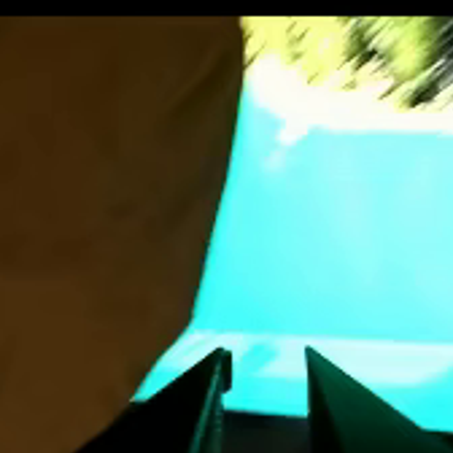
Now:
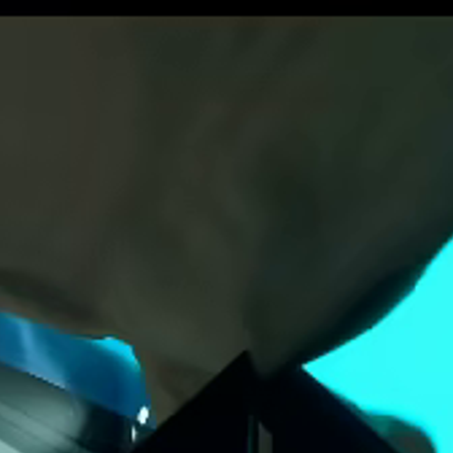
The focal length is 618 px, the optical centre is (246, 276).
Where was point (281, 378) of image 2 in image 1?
on the gripper
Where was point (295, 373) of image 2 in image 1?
on the gripper
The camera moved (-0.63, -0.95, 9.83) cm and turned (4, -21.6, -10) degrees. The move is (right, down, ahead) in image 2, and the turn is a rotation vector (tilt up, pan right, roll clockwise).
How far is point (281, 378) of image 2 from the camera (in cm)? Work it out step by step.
In image 1: it moves with the camera, so can't triangulate
Estimated depth ≈ 14.4 cm
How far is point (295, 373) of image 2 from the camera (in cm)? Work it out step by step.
In image 1: it moves with the camera, so can't triangulate
Estimated depth ≈ 14.7 cm
